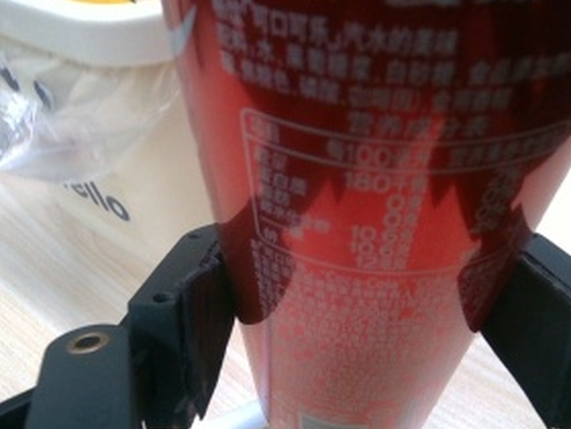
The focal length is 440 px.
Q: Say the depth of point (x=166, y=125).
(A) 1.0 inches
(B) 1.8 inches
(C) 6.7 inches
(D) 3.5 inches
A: C
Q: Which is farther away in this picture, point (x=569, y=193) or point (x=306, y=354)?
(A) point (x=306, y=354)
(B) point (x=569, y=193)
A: B
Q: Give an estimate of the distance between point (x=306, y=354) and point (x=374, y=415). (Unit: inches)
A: 0.9 inches.
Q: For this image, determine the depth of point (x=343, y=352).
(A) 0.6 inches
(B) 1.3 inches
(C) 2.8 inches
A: C
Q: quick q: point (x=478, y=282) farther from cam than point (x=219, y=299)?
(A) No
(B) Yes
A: A
